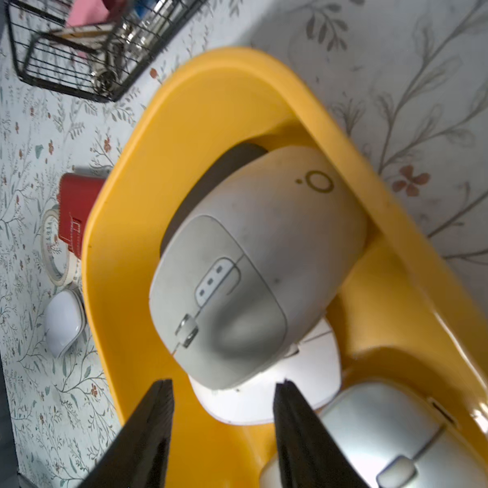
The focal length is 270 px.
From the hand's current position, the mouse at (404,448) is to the right.
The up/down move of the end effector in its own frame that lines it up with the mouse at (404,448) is 1.9 cm down.
